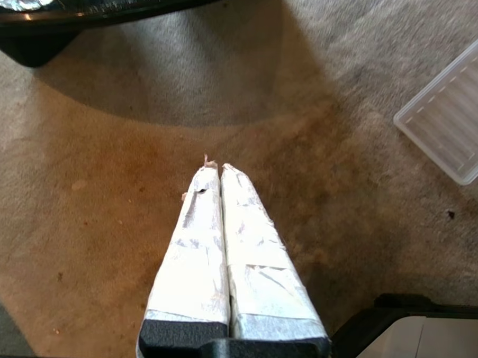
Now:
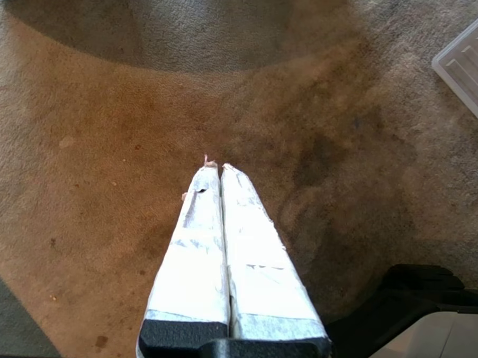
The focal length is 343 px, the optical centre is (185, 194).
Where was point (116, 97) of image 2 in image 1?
[125, 147]
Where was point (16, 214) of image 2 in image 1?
[27, 249]
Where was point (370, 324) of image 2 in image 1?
[353, 335]
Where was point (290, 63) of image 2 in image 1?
[274, 119]
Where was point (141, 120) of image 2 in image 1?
[145, 166]
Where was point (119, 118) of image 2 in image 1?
[127, 164]
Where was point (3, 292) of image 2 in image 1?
[9, 325]
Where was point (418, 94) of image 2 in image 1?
[385, 145]
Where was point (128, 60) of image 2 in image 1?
[136, 116]
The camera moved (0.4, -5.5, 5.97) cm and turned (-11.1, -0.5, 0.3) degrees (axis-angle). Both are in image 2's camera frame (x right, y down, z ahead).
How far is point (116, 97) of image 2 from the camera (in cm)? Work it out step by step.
Same point in image 1: (125, 147)
Lens distortion: small
Without the rotation = (125, 147) rotated by (11.1, 0.5, -0.3) degrees = (125, 77)
Shift in y = 77 - 97 = -20 px
Pixels from centre = 77 - 194 = -117 px
Depth = (focal length * move down - pixels from centre * move ahead) / shift = (343 * (-5.5) - (-117) * 5.97) / (-20) = (-1886.5 - (-698.49)) / (-20) = -1188.01 / (-20) = 59.4 cm
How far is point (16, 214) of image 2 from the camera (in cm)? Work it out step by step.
Same point in image 1: (27, 249)
Lens distortion: small
Without the rotation = (27, 249) rotated by (11.1, 0.5, -0.3) degrees = (33, 183)
Shift in y = 183 - 214 = -31 px
Pixels from centre = 183 - 194 = -11 px
Depth = (focal length * move down - pixels from centre * move ahead) / shift = (343 * (-5.5) - (-11) * 5.97) / (-31) = (-1886.5 - (-65.67)) / (-31) = -1820.83 / (-31) = 58.7 cm
